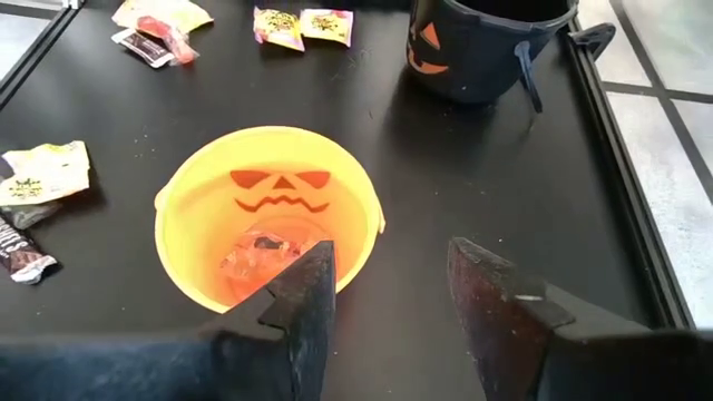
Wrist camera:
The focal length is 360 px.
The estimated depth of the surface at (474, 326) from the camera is 9 cm.
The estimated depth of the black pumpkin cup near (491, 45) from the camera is 36 cm.
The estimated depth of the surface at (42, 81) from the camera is 43 cm.
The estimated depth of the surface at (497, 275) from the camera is 8 cm.
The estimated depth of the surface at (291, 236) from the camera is 35 cm.
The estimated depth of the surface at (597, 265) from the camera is 38 cm.
